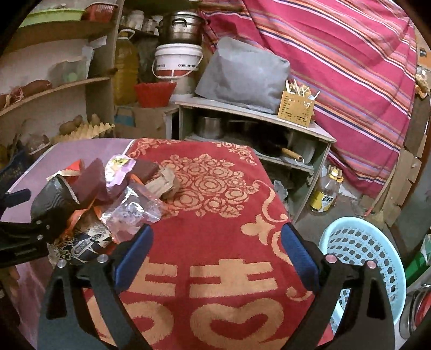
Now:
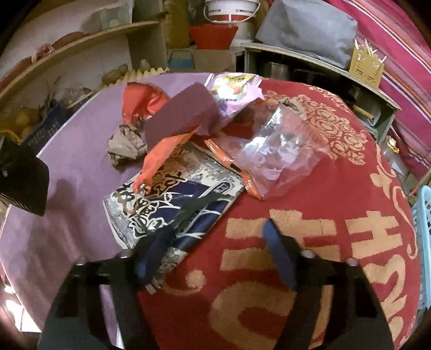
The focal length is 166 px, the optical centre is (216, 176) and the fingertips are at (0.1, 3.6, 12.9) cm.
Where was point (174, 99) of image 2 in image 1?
[84, 173]
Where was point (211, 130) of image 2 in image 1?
[107, 198]
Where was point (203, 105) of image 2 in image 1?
[97, 182]
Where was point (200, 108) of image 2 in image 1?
[95, 184]
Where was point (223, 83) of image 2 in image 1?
[109, 166]
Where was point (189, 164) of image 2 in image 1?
[86, 222]
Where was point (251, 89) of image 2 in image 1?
[119, 174]
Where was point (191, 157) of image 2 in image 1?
[89, 217]
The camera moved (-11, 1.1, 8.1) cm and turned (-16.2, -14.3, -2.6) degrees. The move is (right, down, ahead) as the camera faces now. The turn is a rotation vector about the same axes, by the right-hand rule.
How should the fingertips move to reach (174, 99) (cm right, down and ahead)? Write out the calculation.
Same point in image 1: (84, 173)
Lens distortion: too large to triangulate
Depth by eye ≈ 15.9 cm
Right of the camera ≈ -4.4 cm
Down from the camera ≈ -8.2 cm
From the fingertips = (right, down, depth) − fingertips = (-4.4, -8.2, 15.9) − (0.1, 3.6, 12.9) = (-4.5, -11.8, 3.0) cm
Would closing now pinch that exact spot? no
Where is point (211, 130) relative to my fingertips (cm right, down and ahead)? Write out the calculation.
Same point in image 1: (107, 198)
Lens distortion: too large to triangulate
Depth by eye ≈ 15.4 cm
Right of the camera = (x − centre x) × depth ÷ focal length = (211 − 216) × 15.4 ÷ 166 = -0.5 cm
Down from the camera = (y − centre y) × depth ÷ focal length = (130 − 176) × 15.4 ÷ 166 = -4.3 cm
From the fingertips = (right, down, depth) − fingertips = (-0.5, -4.3, 15.4) − (0.1, 3.6, 12.9) = (-0.6, -7.9, 2.5) cm
Would closing now pinch that exact spot? no
